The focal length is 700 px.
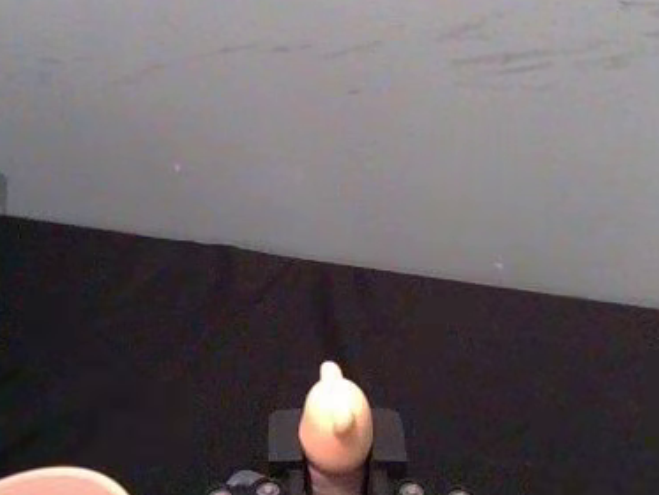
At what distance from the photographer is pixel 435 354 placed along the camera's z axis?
0.43 m

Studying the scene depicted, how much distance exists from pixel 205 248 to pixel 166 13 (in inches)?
8.32

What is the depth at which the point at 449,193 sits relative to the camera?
1.534 ft

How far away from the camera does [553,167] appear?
1.367 feet

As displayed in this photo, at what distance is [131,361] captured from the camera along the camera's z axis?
504 mm

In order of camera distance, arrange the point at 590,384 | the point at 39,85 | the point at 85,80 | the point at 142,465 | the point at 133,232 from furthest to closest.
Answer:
the point at 133,232, the point at 39,85, the point at 85,80, the point at 142,465, the point at 590,384

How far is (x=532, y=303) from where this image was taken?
1.486 ft

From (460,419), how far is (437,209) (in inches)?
6.02

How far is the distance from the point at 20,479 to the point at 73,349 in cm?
22.7

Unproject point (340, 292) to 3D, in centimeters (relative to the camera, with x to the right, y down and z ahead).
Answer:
(0.7, 3.3, 51.6)

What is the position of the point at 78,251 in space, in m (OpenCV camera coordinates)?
(-0.252, 0.004, 0.691)

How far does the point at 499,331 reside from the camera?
1.440ft

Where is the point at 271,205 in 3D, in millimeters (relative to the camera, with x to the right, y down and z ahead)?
(-48, -34, 570)

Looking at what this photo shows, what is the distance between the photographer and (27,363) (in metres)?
0.54

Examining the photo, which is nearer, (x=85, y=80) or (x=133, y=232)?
(x=85, y=80)

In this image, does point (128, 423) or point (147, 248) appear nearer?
point (128, 423)

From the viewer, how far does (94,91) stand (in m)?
0.62

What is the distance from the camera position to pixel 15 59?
654mm

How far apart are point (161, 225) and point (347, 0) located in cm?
32.8

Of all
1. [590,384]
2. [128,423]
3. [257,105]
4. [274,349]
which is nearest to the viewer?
[590,384]

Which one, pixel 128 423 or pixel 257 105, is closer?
pixel 128 423

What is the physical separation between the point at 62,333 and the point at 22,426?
10.6cm

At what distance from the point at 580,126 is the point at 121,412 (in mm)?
335
